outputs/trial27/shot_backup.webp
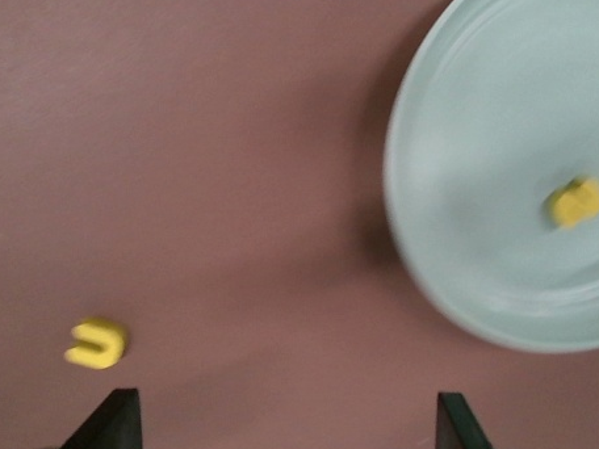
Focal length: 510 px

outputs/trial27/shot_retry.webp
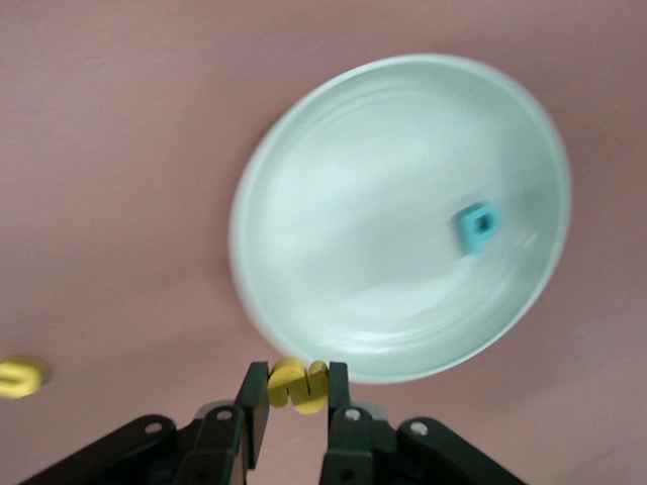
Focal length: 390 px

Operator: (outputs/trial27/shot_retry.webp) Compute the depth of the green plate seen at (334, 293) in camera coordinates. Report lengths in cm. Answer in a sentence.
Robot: It's roughly 25.8 cm from the lens.
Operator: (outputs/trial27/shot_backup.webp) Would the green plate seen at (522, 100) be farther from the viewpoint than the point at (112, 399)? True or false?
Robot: true
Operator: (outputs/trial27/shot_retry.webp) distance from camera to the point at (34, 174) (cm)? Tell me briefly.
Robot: Approximately 21.0 cm.
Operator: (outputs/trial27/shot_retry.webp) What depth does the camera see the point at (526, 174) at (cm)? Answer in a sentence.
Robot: It's about 23.7 cm away.
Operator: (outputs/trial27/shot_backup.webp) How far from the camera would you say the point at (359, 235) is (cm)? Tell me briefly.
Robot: 25.9 cm or so.
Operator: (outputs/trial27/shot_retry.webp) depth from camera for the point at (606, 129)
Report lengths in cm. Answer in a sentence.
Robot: It's about 24.7 cm away.
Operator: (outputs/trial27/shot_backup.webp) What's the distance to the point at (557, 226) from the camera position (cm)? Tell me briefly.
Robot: Estimated at 25.8 cm.
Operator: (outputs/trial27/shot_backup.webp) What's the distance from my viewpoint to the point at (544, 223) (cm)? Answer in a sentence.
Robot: Its depth is about 25.7 cm.
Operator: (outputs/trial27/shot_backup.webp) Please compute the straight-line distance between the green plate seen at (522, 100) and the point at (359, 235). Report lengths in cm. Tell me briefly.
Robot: 10.3 cm or so.
